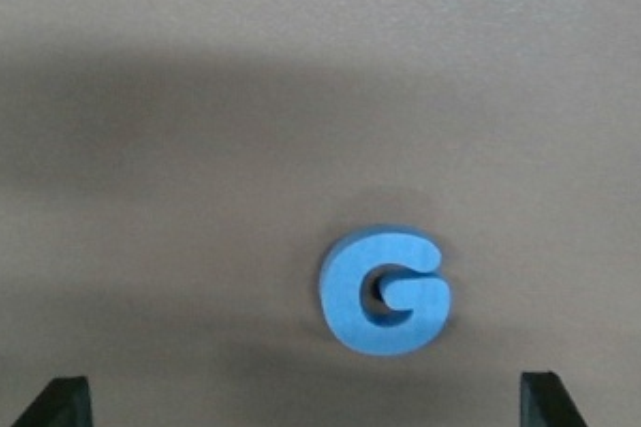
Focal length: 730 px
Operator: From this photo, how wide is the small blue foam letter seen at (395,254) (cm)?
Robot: 3.1 cm
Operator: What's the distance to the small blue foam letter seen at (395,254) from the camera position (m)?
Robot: 0.174 m
